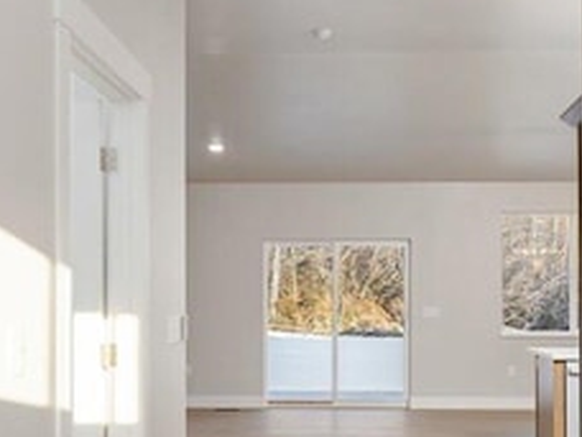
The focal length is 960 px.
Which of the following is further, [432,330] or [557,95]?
[432,330]

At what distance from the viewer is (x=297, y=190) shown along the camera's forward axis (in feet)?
37.5

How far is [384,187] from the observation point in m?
11.3

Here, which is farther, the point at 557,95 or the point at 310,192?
the point at 310,192

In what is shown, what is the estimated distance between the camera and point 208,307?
451 inches

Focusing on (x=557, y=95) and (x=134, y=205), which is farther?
(x=557, y=95)

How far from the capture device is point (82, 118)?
3.52m

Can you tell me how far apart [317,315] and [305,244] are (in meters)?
0.86

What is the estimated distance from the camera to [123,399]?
11.4ft

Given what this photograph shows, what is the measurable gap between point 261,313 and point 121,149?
315 inches

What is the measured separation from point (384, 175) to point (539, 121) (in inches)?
103

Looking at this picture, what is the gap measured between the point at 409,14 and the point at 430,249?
620 centimetres

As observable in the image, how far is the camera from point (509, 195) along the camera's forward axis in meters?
11.2

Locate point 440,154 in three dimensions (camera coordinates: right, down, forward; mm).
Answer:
(1544, -646, 9974)

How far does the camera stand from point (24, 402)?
7.60 feet

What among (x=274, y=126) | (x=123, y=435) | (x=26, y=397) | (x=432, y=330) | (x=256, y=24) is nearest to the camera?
(x=26, y=397)

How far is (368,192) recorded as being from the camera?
37.2 ft

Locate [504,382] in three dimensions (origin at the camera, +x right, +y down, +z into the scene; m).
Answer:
(2.50, 1.91, 11.07)

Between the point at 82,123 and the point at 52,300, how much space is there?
44.9 inches

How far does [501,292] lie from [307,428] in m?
3.15

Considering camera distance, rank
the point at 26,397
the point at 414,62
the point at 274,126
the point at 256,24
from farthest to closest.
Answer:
the point at 274,126
the point at 414,62
the point at 256,24
the point at 26,397

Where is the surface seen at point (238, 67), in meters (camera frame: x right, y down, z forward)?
(-0.36, -1.05, 7.01)

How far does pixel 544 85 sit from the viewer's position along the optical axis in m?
7.40
